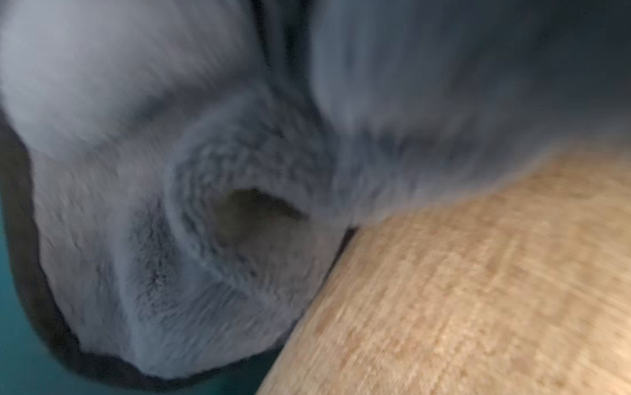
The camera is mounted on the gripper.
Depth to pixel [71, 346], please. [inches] About 5.0 in.
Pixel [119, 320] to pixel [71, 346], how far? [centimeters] Roughly 2.2 cm.
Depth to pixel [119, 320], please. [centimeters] 11.8 cm, roughly.
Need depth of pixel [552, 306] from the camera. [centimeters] Roughly 6.7 cm.
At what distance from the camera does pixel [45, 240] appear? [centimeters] 12.3 cm, roughly.
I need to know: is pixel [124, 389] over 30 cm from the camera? No.
